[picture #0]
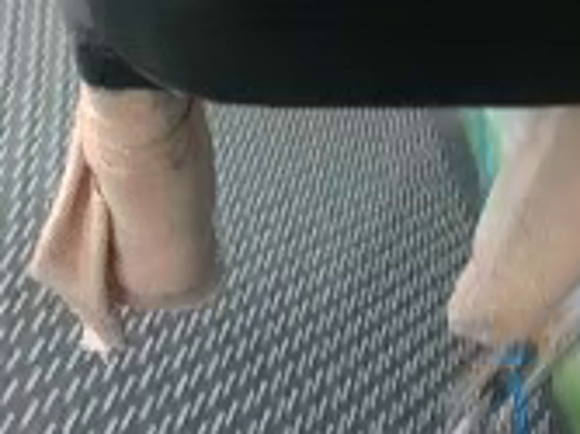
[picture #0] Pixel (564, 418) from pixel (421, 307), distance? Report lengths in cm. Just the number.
12.1

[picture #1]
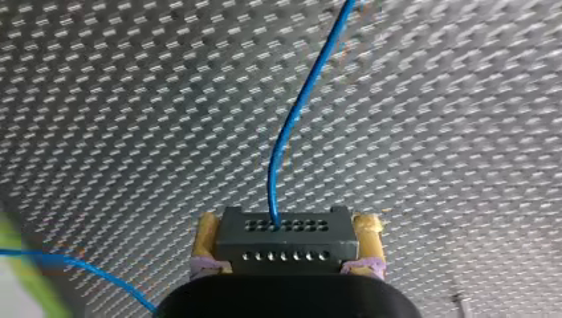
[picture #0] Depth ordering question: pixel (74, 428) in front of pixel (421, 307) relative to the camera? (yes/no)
Yes.

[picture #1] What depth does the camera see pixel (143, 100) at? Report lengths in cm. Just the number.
35.3

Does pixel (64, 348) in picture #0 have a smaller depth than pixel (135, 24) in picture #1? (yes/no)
No.

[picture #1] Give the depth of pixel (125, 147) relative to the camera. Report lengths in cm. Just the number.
39.0

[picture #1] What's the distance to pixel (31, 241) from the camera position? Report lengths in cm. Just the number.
50.3

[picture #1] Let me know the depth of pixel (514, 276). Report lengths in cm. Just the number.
46.3

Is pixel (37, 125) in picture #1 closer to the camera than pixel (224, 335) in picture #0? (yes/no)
Yes.

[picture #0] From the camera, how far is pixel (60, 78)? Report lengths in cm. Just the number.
73.8

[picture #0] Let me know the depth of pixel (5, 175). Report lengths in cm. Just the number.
62.8

